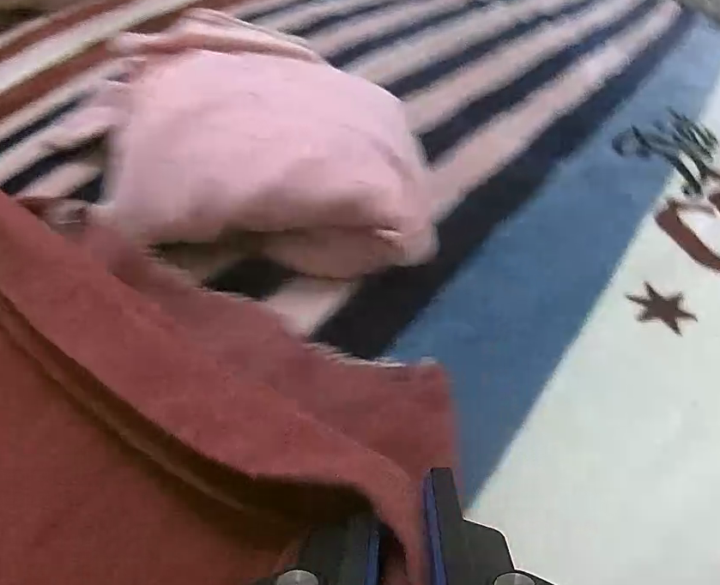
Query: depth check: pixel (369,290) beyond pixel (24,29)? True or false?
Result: false
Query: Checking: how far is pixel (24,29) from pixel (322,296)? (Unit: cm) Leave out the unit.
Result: 61.4
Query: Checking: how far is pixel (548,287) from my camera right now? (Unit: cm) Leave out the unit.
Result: 25.8
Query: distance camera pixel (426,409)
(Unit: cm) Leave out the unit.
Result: 18.9
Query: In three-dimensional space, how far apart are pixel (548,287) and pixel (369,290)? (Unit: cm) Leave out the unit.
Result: 9.2
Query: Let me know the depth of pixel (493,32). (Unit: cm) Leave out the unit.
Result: 49.9
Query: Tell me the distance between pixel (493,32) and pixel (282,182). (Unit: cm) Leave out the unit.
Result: 39.5
